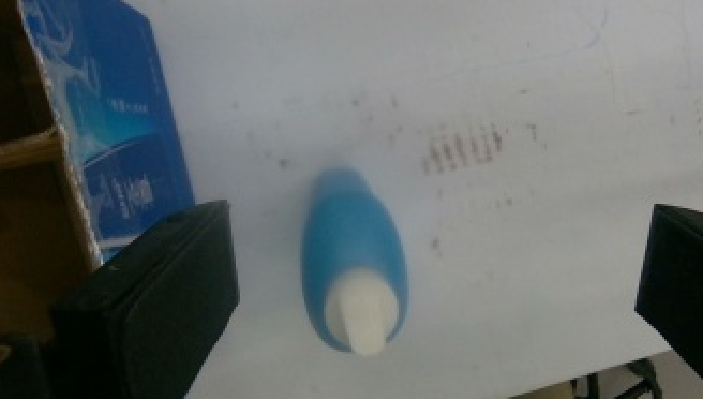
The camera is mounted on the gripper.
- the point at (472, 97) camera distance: 39 cm
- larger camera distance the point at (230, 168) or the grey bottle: not in this picture
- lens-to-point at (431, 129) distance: 39 cm
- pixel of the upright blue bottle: (354, 258)
